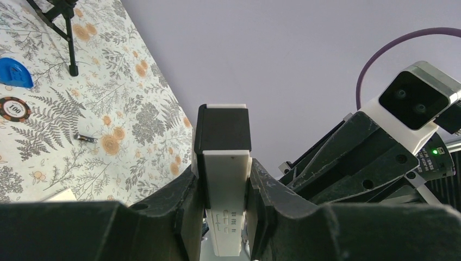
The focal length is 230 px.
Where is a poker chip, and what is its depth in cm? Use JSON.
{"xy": [12, 109], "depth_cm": 34.4}
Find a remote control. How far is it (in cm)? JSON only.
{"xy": [223, 217], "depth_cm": 13.4}
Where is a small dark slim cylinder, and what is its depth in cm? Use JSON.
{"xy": [86, 139], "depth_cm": 43.8}
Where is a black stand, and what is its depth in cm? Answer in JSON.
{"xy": [68, 32], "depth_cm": 43.3}
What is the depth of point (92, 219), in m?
0.032
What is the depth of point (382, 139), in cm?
18.6
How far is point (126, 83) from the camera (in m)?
0.607
